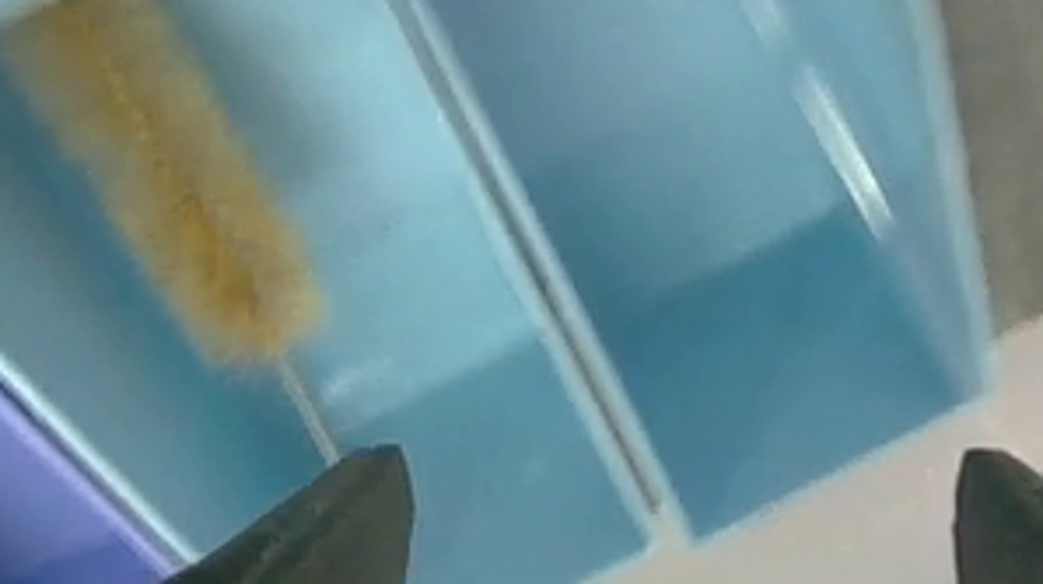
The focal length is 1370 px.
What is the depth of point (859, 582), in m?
0.416
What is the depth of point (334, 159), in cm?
27.3
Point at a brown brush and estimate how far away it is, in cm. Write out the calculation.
Position in the image: (99, 64)
Endpoints: (141, 264), (264, 183)
Apparent span = √((264 - 141)² + (264 - 183)²) = 147 px
Real span ≈ 2.4 cm
Distance from the camera = focal length · real span / apparent span = 1370 · 2.4 / 147 = 22.4 cm
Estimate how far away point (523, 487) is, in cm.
29.6
